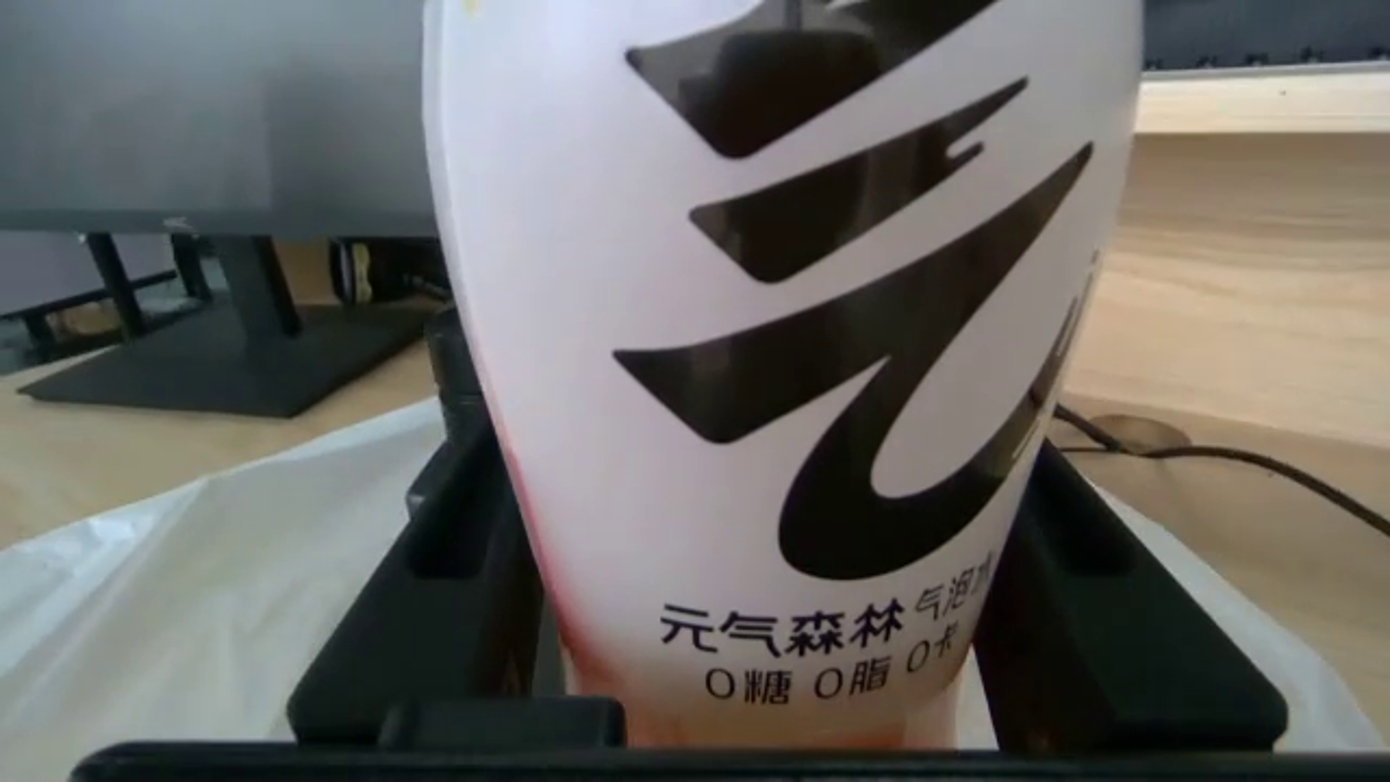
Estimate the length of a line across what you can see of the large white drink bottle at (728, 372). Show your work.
Physical size ≈ 5.6 cm
Endpoints: (481, 372), (1058, 372)
Apparent size = 1058 − 481 = 577 px
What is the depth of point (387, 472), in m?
0.23
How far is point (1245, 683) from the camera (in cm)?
6.7
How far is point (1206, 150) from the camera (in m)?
0.35
